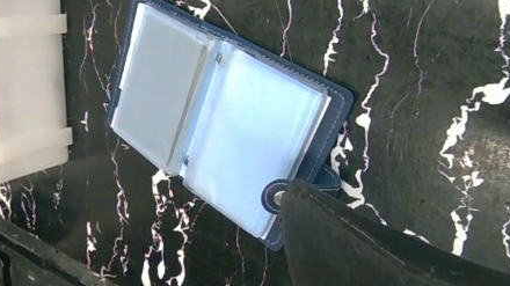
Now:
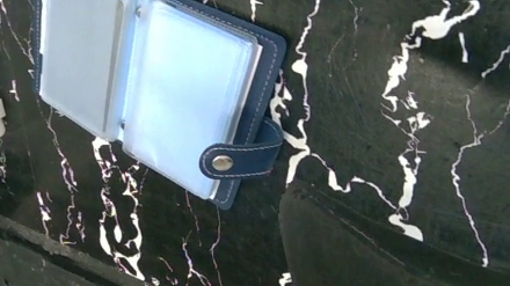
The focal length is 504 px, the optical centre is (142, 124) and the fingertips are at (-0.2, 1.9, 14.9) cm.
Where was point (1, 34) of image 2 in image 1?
[84, 68]
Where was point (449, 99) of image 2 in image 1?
[503, 160]
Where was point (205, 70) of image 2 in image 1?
[274, 115]
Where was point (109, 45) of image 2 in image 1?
[187, 85]
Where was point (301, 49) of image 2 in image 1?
[367, 104]
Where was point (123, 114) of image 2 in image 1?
[188, 150]
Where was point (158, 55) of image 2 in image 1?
[232, 97]
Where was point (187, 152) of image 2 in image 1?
[245, 190]
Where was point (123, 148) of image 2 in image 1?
[183, 183]
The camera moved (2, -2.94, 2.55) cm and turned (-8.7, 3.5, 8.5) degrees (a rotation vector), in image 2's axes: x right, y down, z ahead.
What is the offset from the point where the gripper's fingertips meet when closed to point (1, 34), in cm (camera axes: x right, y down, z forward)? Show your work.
Same point in image 1: (84, 68)
Lens distortion: small
With the camera's turn undone = (84, 68) rotated by (8.7, -3.5, -8.5) degrees = (37, 0)
Disparity in x = 37 - 1 = 36 px
Pixels from centre = 37 - 142 = -105 px
Depth = (focal length * move right - pixels from centre * move ahead) / disparity = (504 * 2 - (-105) * 2.55) / 36 = (1008 - (-267.75)) / 36 = 1275.75 / 36 = 35.4 cm
Right of the camera = (x - centre x) * depth / focal length = (1 - 142) * 35.4 / 504 = -9.9 cm
Down from the camera = (y - centre y) * depth / focal length = (34 - 124) * 35.4 / 504 = -6.3 cm
From the fingertips = (right, down, depth) - fingertips = (-9.9, -6.3, 35.4) - (-0.2, 1.9, 14.9) = (-9.7, -8.2, 20.5) cm
Between the fingers? no
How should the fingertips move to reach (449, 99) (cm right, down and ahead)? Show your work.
Same point in image 1: (503, 160)
Lens distortion: small
With the camera's turn undone = (503, 160) rotated by (8.7, -3.5, -8.5) degrees = (457, 34)
Disparity in y = 34 - 99 = -65 px
Pixels from centre = 34 - 124 = -90 px
Depth = (focal length * move down - pixels from centre * move ahead) / disparity = (504 * (-2.94) - (-90) * 2.55) / (-65) = (-1481.76 - (-229.5)) / (-65) = -1252.26 / (-65) = 19.3 cm
Right of the camera = (x - centre x) * depth / focal length = (449 - 142) * 19.3 / 504 = 11.8 cm
Down from the camera = (y - centre y) * depth / focal length = (99 - 124) * 19.3 / 504 = -1.0 cm
From the fingertips = (right, down, depth) - fingertips = (11.8, -1.0, 19.3) - (-0.2, 1.9, 14.9) = (12.0, -2.9, 4.4) cm
Between the fingers? no
